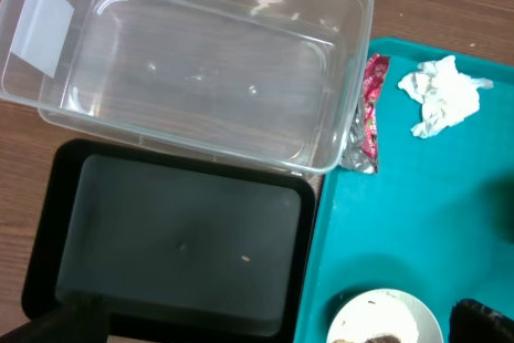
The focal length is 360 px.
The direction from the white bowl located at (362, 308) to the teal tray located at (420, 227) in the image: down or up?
up
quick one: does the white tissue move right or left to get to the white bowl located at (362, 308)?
left
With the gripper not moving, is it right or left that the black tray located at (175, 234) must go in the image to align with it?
right
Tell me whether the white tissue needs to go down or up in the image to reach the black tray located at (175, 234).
down
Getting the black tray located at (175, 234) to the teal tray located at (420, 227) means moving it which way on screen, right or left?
right
